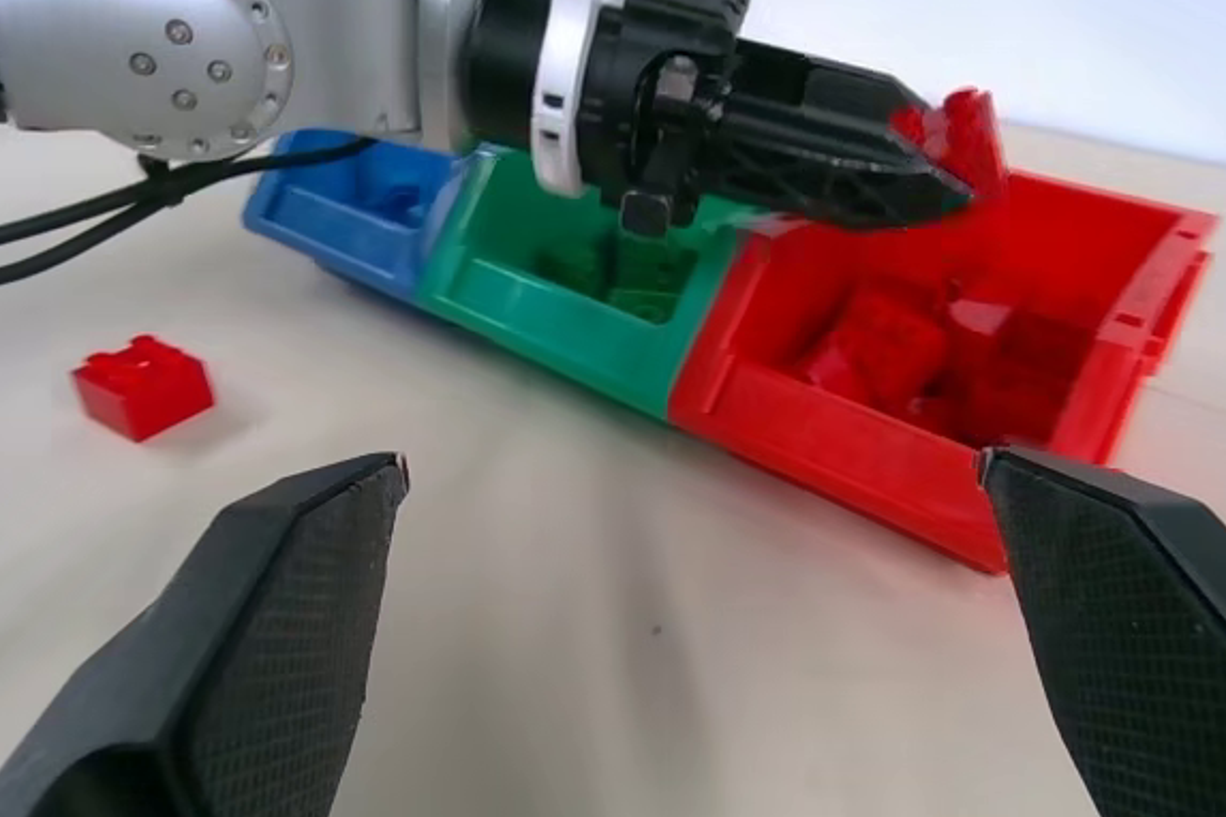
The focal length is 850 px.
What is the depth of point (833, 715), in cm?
20.6
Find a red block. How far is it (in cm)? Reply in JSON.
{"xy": [142, 390], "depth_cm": 28.3}
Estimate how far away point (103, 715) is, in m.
0.055
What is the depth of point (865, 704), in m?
0.209
